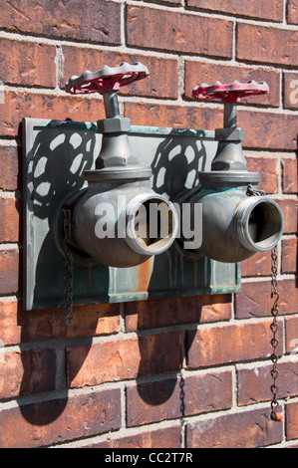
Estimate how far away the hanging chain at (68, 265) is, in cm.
107.6
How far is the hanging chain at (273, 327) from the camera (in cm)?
122.8
